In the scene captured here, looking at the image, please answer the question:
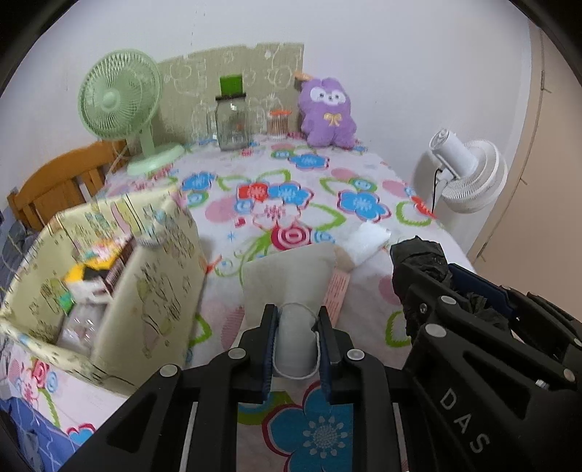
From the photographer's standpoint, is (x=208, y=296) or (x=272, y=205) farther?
(x=272, y=205)

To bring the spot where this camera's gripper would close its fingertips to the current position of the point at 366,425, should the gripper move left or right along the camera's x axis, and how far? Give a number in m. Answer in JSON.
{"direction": "right", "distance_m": 0.019}

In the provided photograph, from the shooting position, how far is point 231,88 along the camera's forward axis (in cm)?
38.2

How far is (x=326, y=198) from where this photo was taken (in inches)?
12.87

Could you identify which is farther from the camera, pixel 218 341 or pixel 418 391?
pixel 218 341

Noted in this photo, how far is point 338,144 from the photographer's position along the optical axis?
49.0 centimetres

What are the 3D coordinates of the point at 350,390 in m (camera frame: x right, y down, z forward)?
(0.020, 0.046, 0.064)

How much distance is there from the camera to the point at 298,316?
4.01 inches

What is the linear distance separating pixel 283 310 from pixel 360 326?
0.351 feet

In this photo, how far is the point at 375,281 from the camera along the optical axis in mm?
219

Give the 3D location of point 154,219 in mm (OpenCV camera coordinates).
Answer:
(-94, -23, 129)

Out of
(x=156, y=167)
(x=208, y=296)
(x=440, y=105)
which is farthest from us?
(x=440, y=105)

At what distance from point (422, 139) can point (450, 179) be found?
18.5 cm

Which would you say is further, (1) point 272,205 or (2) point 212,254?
(1) point 272,205

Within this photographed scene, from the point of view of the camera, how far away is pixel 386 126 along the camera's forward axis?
0.597 metres

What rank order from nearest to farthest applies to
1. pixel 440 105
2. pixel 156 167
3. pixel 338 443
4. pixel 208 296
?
1. pixel 338 443
2. pixel 208 296
3. pixel 156 167
4. pixel 440 105

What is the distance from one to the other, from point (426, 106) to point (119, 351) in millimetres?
896

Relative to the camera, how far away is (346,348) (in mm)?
83

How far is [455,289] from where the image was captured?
112 mm

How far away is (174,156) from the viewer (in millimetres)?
471

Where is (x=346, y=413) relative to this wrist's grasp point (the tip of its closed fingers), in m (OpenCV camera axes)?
(0.040, 0.084, 0.001)

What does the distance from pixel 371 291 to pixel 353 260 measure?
0.037 meters

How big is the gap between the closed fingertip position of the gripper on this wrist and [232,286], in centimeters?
10.3

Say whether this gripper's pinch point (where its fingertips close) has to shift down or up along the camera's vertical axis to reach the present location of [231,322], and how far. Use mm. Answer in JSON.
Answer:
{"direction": "down", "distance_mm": 26}

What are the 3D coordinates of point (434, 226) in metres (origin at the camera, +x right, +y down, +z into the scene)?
(0.214, -0.042, 0.289)

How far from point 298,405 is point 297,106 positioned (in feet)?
2.198

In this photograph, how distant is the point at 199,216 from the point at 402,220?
0.953 ft
